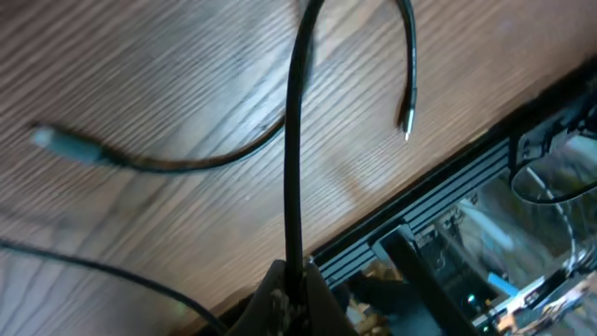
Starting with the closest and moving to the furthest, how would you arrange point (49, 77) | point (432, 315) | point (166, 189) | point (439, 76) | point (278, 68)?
1. point (49, 77)
2. point (278, 68)
3. point (166, 189)
4. point (439, 76)
5. point (432, 315)

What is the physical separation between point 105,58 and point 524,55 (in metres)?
0.308

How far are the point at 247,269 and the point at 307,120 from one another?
0.169 m

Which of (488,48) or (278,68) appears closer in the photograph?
(278,68)

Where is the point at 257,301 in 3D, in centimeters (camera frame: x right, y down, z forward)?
(-0.9, 2.9, 6.6)

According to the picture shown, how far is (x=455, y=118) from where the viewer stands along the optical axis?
27.4 cm

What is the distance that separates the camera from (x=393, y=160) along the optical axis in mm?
277

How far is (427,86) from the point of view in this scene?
23.5cm

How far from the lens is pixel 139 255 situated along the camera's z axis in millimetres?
231

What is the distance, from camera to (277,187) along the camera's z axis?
0.242 meters

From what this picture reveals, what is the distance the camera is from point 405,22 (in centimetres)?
19.2

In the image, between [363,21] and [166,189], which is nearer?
[363,21]

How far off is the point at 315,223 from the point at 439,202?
13.8 centimetres

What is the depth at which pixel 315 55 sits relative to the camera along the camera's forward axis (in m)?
0.183

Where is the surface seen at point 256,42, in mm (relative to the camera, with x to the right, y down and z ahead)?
(-24, -69, 164)

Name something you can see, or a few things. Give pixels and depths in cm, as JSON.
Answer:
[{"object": "black rail", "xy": [438, 195], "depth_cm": 31.2}, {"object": "pale plug", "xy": [58, 141], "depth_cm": 15.7}]

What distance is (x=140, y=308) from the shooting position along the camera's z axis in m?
0.273

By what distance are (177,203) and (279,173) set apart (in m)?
0.076
